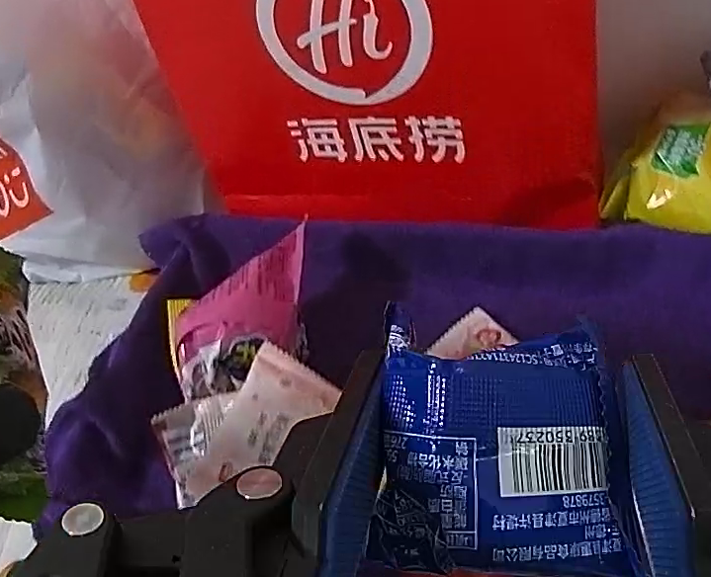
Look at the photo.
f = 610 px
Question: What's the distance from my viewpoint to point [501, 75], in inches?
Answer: About 9.9 in

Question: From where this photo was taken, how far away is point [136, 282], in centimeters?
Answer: About 42.1 cm

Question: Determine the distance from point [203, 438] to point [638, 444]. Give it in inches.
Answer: About 8.7 in

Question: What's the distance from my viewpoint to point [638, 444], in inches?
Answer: About 3.6 in

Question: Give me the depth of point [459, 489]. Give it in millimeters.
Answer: About 98 mm

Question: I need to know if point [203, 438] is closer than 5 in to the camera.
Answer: No

